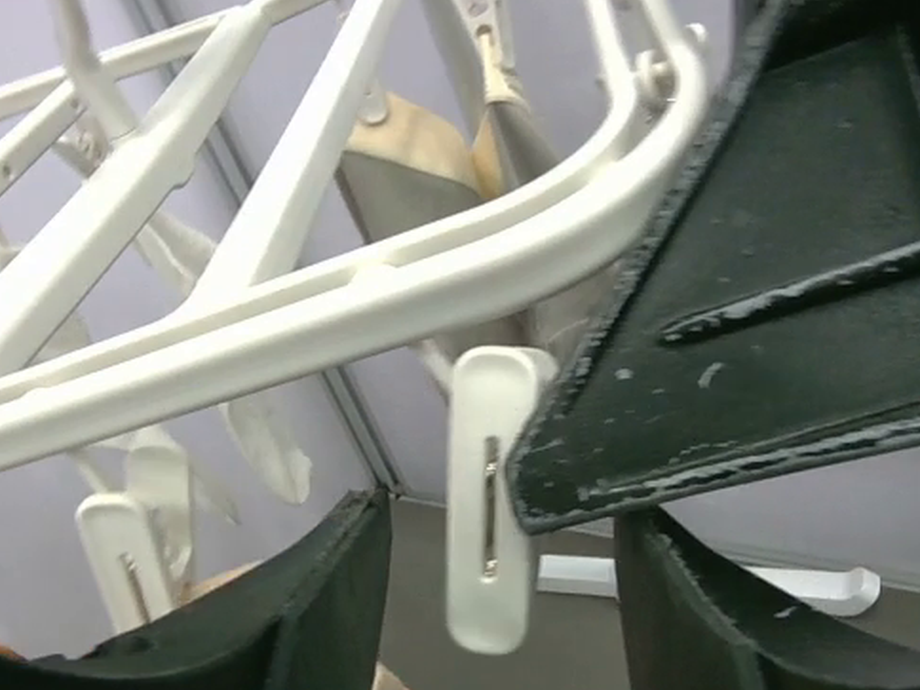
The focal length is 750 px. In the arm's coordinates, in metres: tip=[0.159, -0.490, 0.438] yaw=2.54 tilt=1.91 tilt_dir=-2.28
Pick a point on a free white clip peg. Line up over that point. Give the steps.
Free white clip peg: at (489, 497)
Going straight down, the gripper lands at: (499, 507)
Error right in the picture ≈ 0.006 m
Error up in the picture ≈ -0.024 m
Picture right, in the arm's axes = (cos(yaw), sin(yaw)) = (cos(2.54), sin(2.54)) = (-0.824, 0.566)
Picture up, in the arm's axes = (-sin(yaw), cos(yaw)) = (-0.566, -0.824)
Move = error right * picture right + error up * picture up = 0.006 * (-0.824, 0.566) + (-0.024) * (-0.566, -0.824) = (0.009, 0.023) m
Target = tip + move = (0.159, -0.490) + (0.009, 0.023) = (0.168, -0.467) m
Length of the move = sqrt(0.009^2 + 0.023^2) = 0.025 m
Lined up before the move (within 0.02 m)? 0.025 >= 0.02, so no
